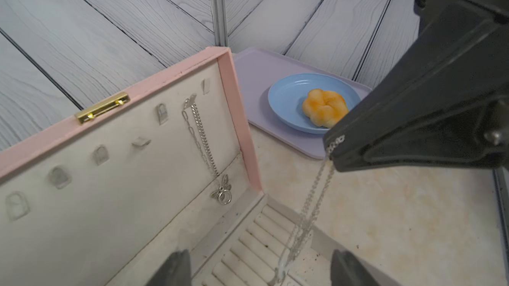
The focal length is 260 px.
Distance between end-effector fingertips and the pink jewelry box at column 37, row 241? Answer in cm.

approximately 14.6cm

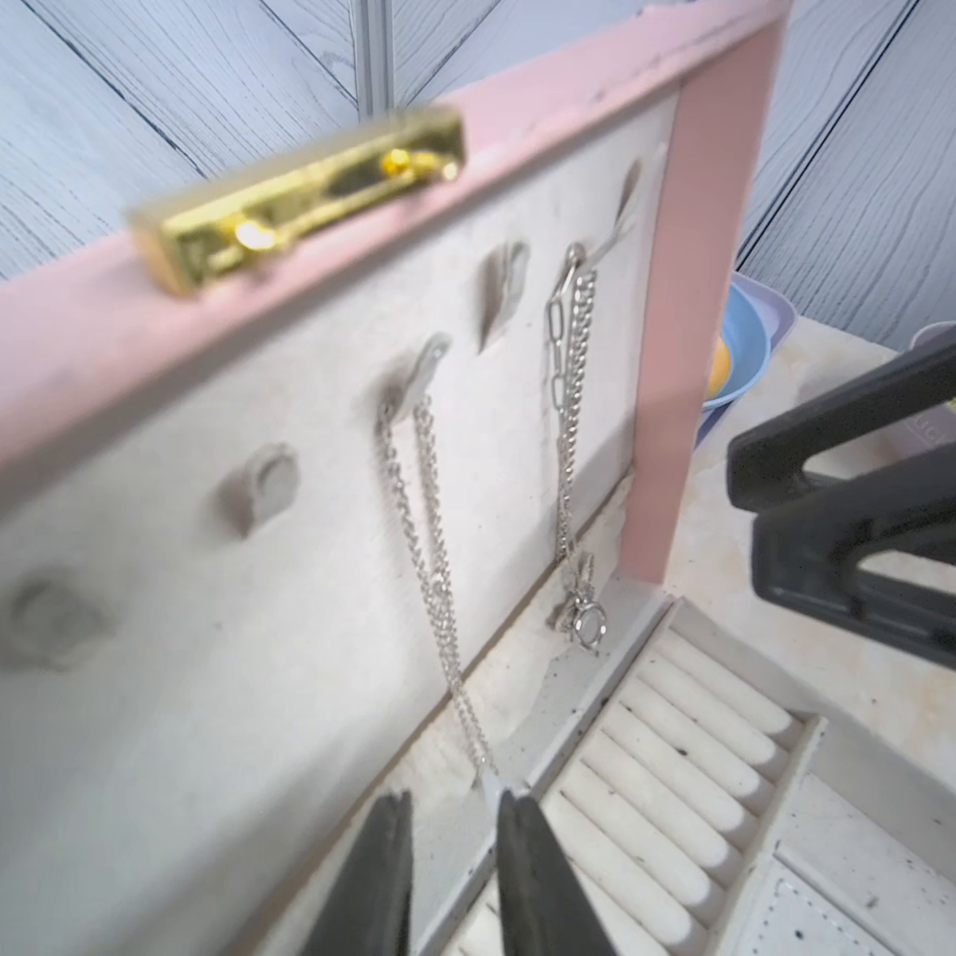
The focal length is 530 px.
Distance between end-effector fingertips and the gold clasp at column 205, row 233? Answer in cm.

approximately 9.0cm

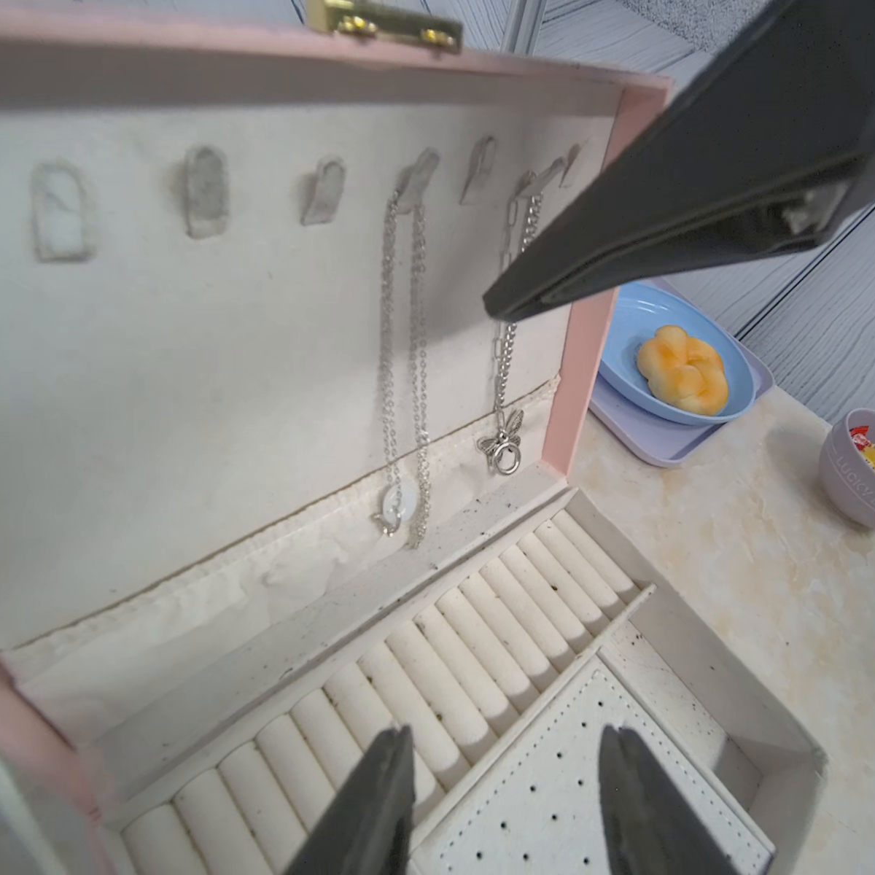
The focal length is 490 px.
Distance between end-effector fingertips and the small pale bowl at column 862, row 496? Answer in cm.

approximately 44.9cm

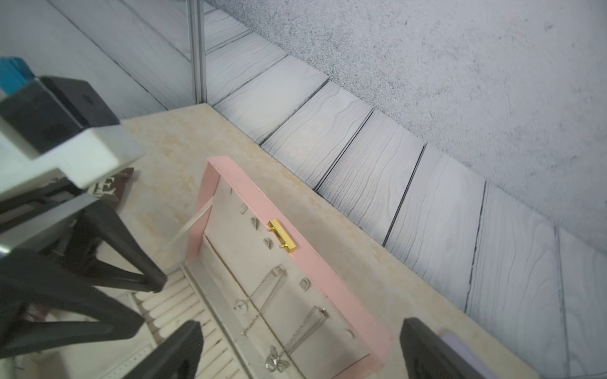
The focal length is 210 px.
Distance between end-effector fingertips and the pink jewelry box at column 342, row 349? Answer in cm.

approximately 11.4cm

